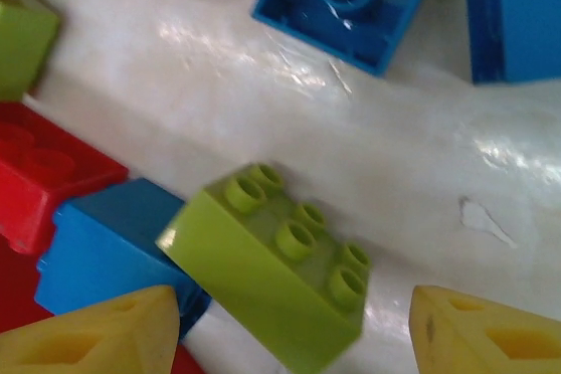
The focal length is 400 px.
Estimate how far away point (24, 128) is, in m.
0.119
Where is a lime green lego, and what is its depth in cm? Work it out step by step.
Pixel: (261, 251)
Opposite edges: (201, 192), (356, 339)
Size in the image = sqrt((356 - 201)**2 + (339 - 192)**2) = 214 px
Real size ~ 4.7 cm
Distance = focal length * real size / size in the image = 400 * 4.7 / 214 = 8.8 cm
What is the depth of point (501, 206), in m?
0.102
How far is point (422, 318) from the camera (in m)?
0.086
